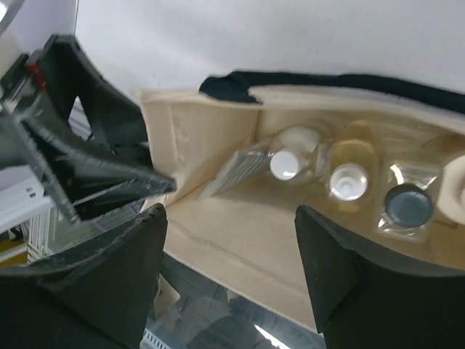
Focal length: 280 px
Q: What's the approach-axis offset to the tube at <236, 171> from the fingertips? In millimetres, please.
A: roughly 116 millimetres
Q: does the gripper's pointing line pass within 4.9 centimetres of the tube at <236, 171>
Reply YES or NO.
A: NO
